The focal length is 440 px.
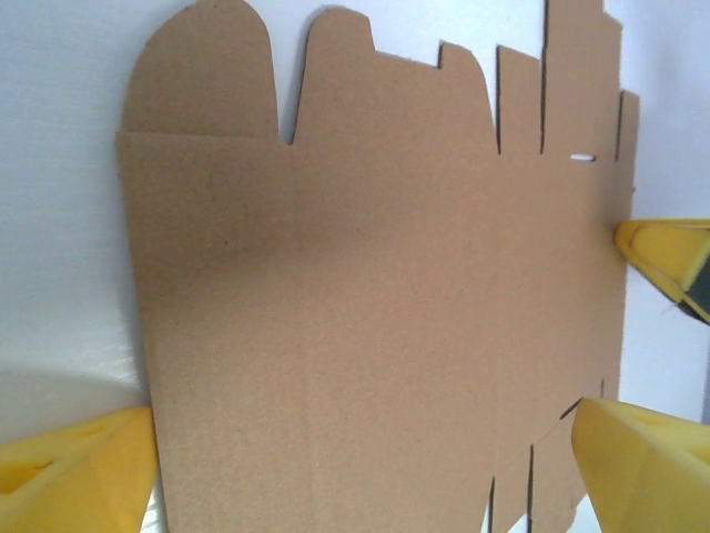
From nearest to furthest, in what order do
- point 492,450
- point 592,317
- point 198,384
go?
point 198,384, point 492,450, point 592,317

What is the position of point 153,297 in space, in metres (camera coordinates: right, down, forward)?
(-0.042, 0.006, 0.092)

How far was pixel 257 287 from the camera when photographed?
0.110 m

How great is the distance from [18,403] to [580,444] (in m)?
0.112

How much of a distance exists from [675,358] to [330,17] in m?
0.505

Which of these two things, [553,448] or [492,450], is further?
[553,448]

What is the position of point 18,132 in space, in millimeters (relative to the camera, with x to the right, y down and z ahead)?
(-57, -23, 74)

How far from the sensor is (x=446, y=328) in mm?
167

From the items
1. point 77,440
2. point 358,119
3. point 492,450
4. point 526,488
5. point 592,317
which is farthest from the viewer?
point 592,317

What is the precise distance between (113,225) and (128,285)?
13mm

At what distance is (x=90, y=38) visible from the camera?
0.261 ft

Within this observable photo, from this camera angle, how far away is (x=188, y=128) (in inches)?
3.69

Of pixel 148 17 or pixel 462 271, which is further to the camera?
pixel 462 271

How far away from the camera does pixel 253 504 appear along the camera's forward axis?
4.46 inches

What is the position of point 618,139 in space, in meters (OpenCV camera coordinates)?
(0.173, -0.082, 0.280)

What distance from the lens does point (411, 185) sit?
0.146 metres

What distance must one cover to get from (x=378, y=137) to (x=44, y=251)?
0.303ft

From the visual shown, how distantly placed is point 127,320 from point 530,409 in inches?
8.08

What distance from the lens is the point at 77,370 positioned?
85 millimetres

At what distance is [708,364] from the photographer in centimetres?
59.4

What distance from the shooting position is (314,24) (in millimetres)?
112

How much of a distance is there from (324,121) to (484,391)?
0.447ft

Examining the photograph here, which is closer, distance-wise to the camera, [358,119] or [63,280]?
[63,280]
